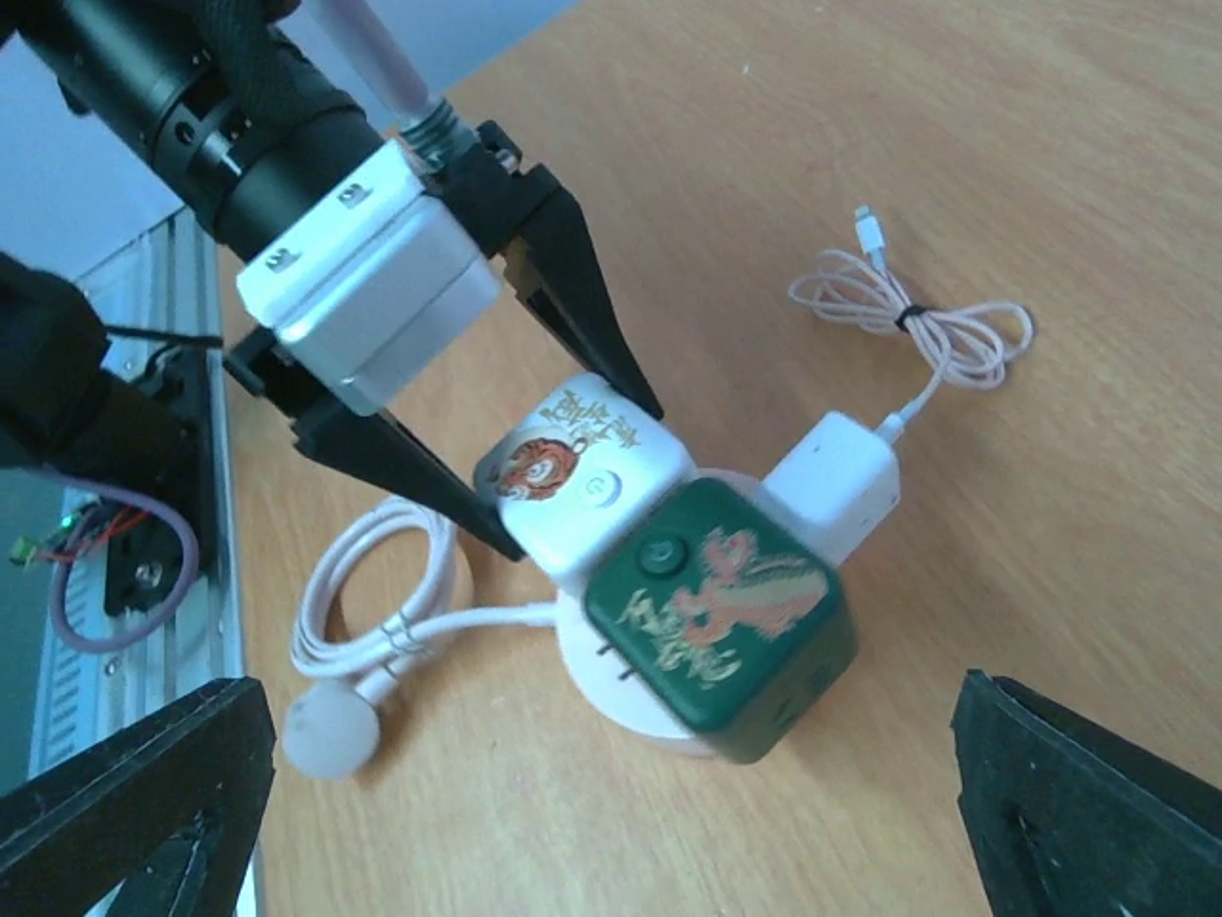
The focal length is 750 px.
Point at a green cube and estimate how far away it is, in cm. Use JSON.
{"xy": [722, 612], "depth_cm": 19.5}
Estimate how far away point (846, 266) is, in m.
0.351
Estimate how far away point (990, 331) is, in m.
0.303
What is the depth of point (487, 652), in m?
0.320
